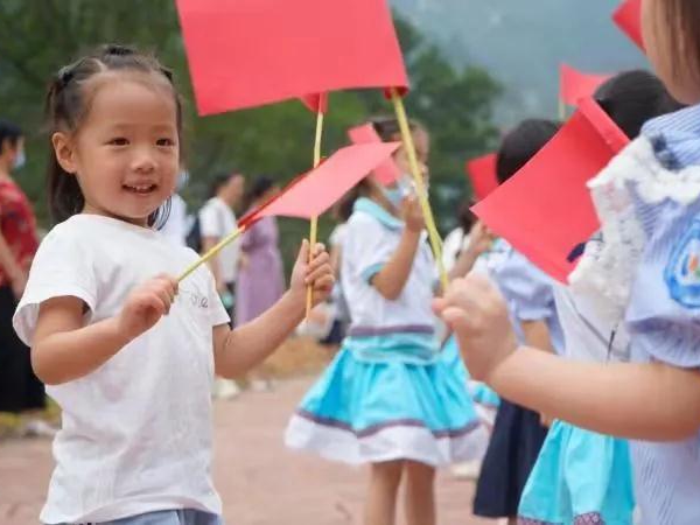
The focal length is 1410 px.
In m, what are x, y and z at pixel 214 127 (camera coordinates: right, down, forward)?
(-2.14, -2.13, 22.32)

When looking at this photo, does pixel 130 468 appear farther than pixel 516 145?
No

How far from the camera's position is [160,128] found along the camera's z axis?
2510 millimetres

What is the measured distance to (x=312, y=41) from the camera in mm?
2236

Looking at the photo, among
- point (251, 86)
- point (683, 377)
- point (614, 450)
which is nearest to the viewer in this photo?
point (683, 377)

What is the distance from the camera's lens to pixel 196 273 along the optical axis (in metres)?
2.61

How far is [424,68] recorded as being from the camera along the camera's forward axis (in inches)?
1528

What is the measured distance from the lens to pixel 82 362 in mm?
2284

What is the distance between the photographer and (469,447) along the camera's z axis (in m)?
4.61

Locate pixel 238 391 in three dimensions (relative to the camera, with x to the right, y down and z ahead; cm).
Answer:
(-79, 91, 1003)

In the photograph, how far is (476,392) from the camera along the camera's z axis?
17.8 feet

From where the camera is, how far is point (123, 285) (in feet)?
8.03

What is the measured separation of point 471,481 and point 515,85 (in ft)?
162

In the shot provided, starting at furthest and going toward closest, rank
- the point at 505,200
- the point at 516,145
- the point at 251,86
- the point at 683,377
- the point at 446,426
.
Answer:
1. the point at 446,426
2. the point at 516,145
3. the point at 251,86
4. the point at 505,200
5. the point at 683,377

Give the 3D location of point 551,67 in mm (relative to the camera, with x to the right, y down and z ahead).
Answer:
(8758, -8505, 61288)

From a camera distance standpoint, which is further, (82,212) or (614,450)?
(614,450)

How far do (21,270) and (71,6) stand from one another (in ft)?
41.8

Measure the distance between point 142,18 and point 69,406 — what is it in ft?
56.1

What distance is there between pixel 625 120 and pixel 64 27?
54.4 feet

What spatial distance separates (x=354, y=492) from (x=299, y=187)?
3.90 metres

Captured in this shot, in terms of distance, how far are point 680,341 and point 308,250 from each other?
1.12 meters

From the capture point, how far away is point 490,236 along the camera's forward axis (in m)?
5.23
